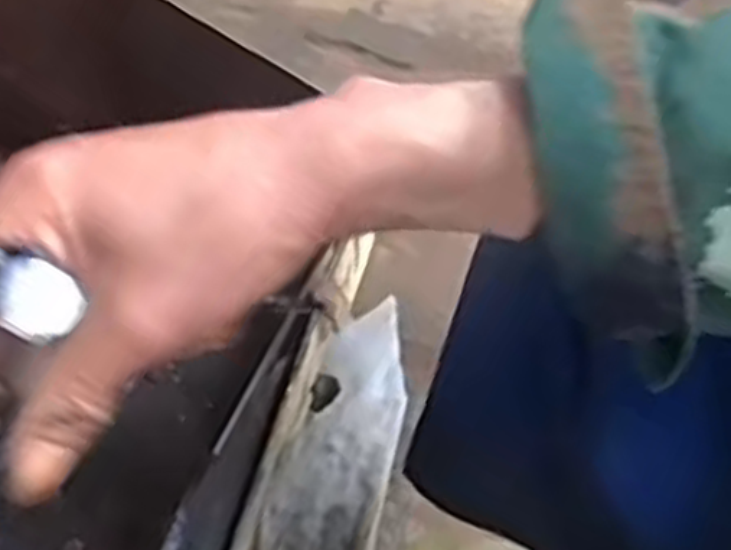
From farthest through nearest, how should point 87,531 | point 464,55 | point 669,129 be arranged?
1. point 464,55
2. point 87,531
3. point 669,129

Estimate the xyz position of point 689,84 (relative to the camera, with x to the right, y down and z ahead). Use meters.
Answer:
(0.086, -0.051, 0.283)

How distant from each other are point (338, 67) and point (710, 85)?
138.2cm

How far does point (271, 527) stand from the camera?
0.538 metres

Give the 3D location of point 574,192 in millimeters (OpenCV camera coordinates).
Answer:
(56, -23, 288)

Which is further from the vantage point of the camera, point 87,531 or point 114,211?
point 87,531

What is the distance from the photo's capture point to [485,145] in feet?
0.976

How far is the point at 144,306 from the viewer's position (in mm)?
291

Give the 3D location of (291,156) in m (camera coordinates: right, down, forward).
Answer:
(-0.021, -0.033, 0.291)

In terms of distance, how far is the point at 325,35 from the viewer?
1.673 m

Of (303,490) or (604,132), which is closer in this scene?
(604,132)

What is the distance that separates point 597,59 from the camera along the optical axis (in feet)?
0.945

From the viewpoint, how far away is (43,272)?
0.243 meters

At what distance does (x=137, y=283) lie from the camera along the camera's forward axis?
29.1 centimetres

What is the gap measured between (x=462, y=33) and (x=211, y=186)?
143.3 cm

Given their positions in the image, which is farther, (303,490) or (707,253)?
(303,490)

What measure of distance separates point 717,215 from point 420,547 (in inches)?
22.83

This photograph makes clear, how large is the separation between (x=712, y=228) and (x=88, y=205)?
170 millimetres

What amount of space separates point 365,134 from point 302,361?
0.265 metres

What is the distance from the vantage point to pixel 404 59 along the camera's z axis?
5.383 feet

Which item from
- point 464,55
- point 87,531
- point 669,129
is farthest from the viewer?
point 464,55

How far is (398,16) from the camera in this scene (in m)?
1.692

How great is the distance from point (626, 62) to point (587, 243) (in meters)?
0.050
